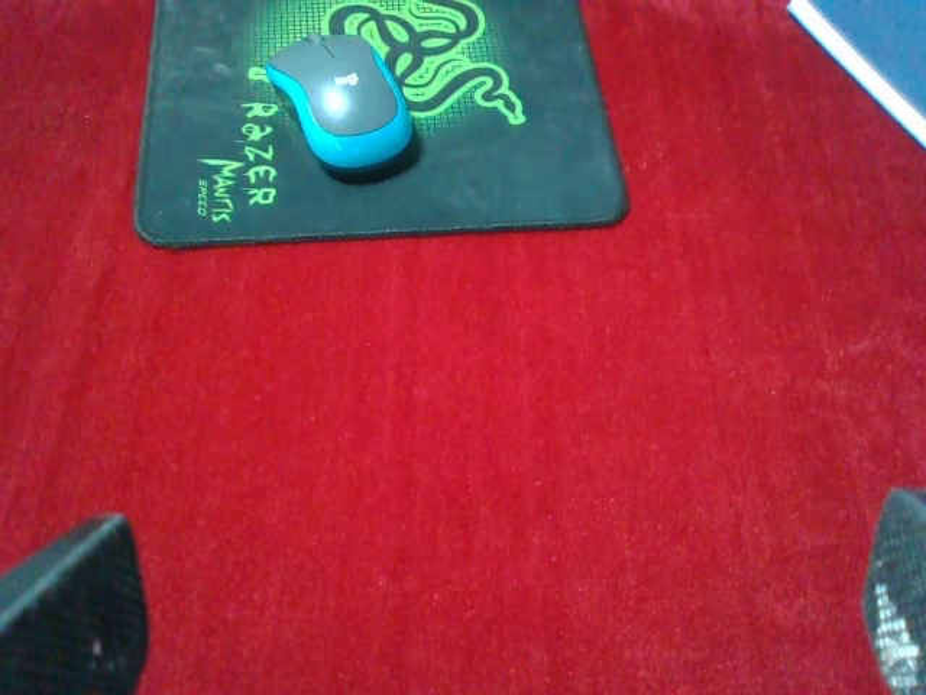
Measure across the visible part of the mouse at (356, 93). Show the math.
Physical span ≈ 5.3 cm
Edge pixels: (301, 126), (391, 73)
Span in the image = √((391 − 301)² + (126 − 73)²) = 104 px
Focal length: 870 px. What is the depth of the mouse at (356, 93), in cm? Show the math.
Depth = focal length × physical span / span in the image = 870 × 5.3 / 104 = 44.3 cm
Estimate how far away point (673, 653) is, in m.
0.34
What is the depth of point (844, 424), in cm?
39.0
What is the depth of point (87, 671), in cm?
8.2
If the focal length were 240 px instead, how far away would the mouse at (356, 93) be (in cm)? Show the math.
Depth = focal length × physical span / span in the image = 240 × 5.3 / 104 = 12.2 cm
